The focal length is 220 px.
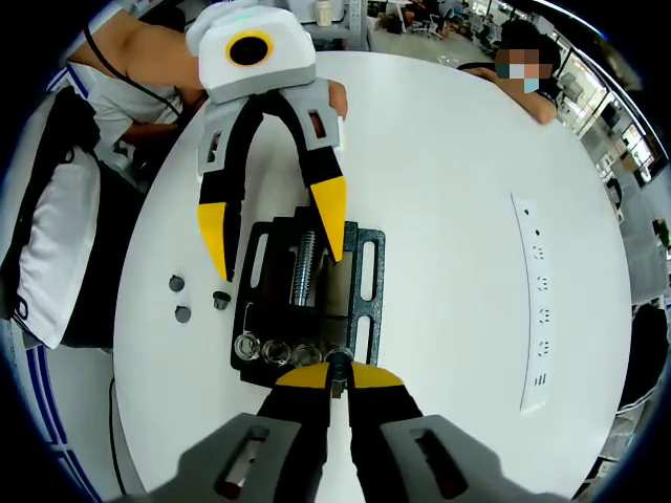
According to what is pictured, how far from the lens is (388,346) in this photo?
18.6 centimetres

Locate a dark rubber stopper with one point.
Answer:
(337, 364)

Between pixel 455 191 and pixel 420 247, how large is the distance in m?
0.095

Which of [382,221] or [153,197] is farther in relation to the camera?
[153,197]

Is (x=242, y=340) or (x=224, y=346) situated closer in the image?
(x=242, y=340)

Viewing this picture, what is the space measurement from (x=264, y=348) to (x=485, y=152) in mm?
378

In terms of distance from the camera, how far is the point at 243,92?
11.0 centimetres

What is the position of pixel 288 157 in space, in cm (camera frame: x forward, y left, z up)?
(25.5, 6.3, 12.8)

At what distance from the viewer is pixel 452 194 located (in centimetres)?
23.3

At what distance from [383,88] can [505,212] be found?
0.958 feet

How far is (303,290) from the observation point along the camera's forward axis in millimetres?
169

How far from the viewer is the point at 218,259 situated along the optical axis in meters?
0.120

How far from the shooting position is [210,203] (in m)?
0.119

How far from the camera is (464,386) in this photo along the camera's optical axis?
0.551 ft

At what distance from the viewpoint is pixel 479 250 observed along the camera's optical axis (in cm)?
21.1

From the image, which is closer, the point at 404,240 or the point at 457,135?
the point at 404,240

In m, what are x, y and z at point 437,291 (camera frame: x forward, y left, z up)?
(0.200, -0.096, -0.032)

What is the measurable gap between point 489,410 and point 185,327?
0.344m
